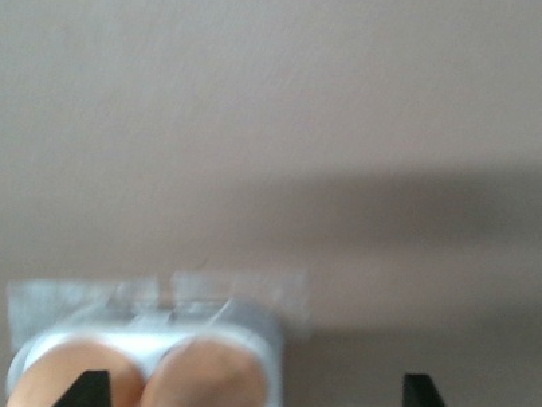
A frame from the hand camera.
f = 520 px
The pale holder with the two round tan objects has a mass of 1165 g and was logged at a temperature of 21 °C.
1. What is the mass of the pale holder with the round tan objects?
1165 g
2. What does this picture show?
A blurry close view of two rounded tan objects side by side in a whitish holder against a plain beige-grey surface, with dark gripper tips at the bottom edge.
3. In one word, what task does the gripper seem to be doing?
Reaching
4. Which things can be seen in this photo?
Two round tan objects in a pale holder, two clear strips like tape, a plain surface and dark gripper tips.
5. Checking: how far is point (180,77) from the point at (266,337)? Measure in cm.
Approx. 10.6 cm
